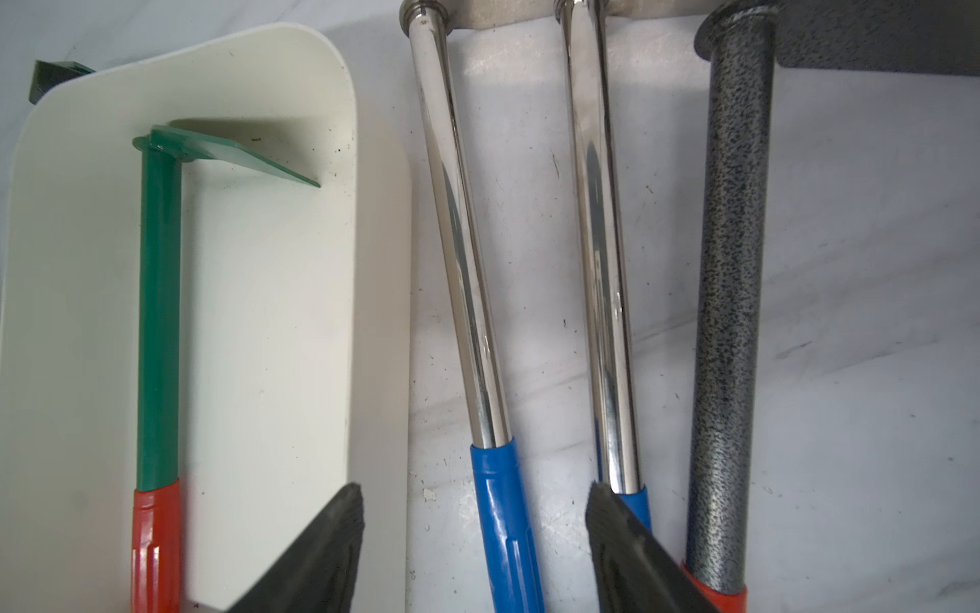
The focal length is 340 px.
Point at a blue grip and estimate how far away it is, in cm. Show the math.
Pixel: (508, 539)
Edges: (482, 533), (529, 525)
Size in the image = √((529 - 482)² + (533 - 525)²) = 48 px
True size ≈ 2.5 cm
Depth = focal length × true size / size in the image = 340 × 2.5 / 48 = 17.7 cm
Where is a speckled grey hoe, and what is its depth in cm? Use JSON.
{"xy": [736, 32], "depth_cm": 14.4}
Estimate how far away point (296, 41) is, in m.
0.17
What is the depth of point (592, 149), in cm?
17.2
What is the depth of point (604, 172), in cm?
17.1
